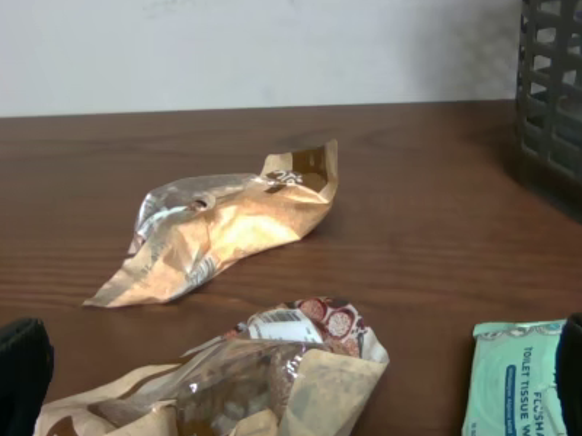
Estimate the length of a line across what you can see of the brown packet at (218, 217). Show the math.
Physical span ≈ 16.6 cm
Edge pixels: (122, 264), (337, 161)
Apparent span = √((337 − 122)² + (264 − 161)²) = 238 px
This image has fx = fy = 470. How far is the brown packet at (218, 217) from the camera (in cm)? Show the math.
Distance from the camera = focal length × physical span / apparent span = 470 × 16.6 / 238 = 32.8 cm
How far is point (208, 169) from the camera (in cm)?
49.3
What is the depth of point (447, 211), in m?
0.40
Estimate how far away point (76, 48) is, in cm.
60.4
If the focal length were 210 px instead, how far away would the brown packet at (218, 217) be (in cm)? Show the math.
Distance from the camera = focal length × physical span / apparent span = 210 × 16.6 / 238 = 14.6 cm
